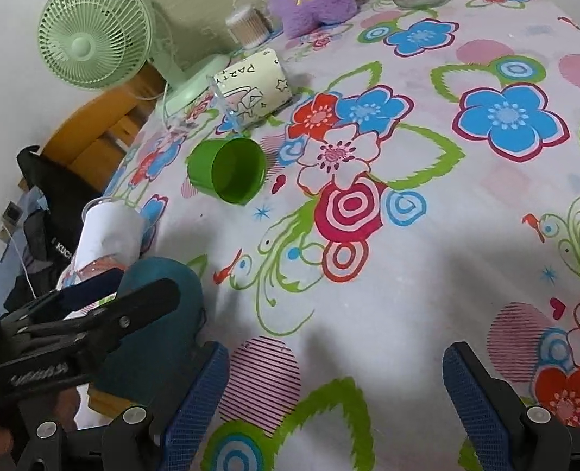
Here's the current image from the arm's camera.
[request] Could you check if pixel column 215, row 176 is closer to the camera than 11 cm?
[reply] No.
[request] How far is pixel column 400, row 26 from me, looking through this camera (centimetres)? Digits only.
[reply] 33.1
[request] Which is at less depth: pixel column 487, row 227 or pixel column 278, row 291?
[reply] pixel column 487, row 227
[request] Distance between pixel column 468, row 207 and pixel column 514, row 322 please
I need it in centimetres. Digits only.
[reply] 7.1
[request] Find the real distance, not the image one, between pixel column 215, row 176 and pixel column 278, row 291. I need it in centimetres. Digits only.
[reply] 10.5
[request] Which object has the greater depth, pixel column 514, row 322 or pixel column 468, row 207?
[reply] pixel column 468, row 207
